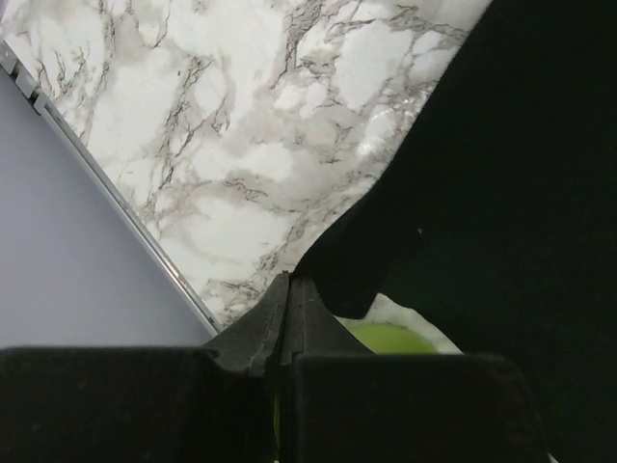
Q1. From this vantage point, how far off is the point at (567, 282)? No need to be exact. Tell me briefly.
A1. Close to 24 cm.

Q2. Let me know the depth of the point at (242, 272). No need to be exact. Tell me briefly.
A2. 35 cm or so.

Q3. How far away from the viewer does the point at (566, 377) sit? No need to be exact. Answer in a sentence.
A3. The depth is 26 cm.

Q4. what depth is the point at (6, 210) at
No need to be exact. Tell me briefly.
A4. About 36 cm.

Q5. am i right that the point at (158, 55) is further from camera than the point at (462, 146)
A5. Yes.

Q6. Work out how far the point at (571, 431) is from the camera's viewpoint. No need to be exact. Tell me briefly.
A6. Depth: 27 cm.

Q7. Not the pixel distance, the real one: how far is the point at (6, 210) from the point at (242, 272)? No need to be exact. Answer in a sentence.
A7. It's about 23 cm.

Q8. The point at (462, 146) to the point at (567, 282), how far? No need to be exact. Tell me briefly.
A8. Close to 11 cm.

